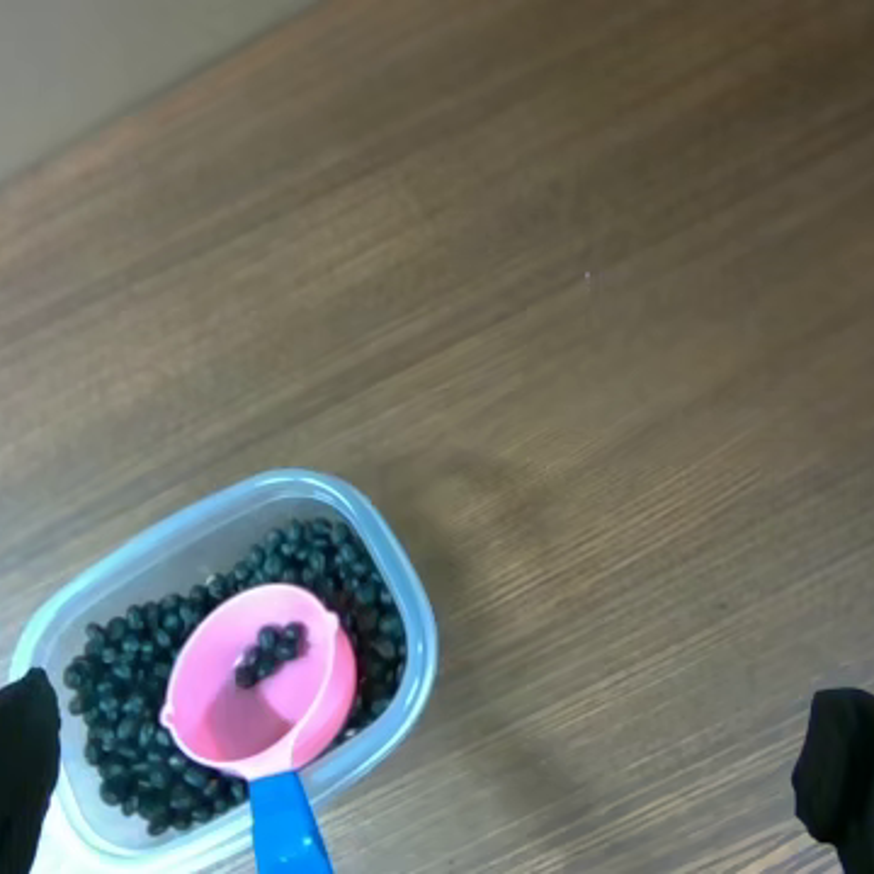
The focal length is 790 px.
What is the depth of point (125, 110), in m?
0.484
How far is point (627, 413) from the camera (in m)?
0.371
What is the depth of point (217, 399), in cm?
41.0
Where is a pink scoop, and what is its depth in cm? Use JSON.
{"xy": [224, 727], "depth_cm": 31.5}
